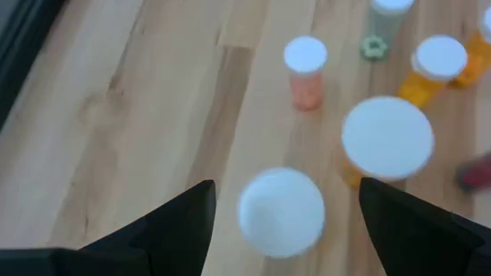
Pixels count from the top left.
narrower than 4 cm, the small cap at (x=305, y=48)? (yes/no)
Yes
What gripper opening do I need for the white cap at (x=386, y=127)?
4.5 cm
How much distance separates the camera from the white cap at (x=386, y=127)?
15.1 cm
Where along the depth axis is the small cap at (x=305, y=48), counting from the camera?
17.9 cm
